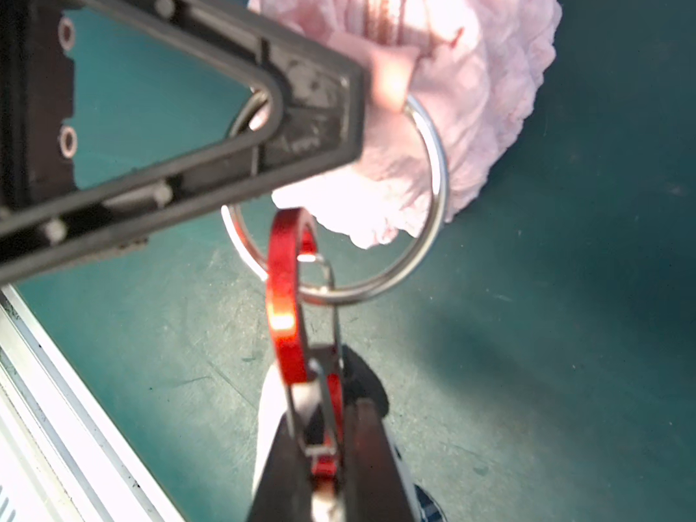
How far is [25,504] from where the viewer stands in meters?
0.332

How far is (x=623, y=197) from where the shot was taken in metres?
0.220

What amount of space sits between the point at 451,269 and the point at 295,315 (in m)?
0.178

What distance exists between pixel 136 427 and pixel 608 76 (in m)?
0.345

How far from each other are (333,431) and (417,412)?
0.583 ft

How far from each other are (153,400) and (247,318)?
8.9 cm

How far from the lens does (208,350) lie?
289 mm

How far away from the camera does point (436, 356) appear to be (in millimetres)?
244

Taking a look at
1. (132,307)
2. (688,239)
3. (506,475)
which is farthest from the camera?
(132,307)

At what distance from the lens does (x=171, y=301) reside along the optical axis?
0.985 ft

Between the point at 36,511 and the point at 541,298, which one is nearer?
the point at 541,298

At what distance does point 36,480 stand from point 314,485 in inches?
13.88

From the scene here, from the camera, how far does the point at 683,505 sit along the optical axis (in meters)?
0.213

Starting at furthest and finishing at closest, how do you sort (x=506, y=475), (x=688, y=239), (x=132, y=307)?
(x=132, y=307), (x=506, y=475), (x=688, y=239)

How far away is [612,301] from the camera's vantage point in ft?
0.725

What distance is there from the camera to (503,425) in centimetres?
23.4

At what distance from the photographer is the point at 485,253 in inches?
9.37

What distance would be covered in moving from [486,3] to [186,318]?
0.841 feet

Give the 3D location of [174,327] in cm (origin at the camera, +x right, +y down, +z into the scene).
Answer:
(-12.0, 4.1, 29.8)

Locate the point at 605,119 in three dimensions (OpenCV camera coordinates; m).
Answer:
(0.126, -0.067, 0.222)

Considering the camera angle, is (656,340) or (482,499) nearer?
(656,340)

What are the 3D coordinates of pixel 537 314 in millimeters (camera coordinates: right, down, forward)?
(91, 22, 230)

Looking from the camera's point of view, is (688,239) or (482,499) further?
(482,499)
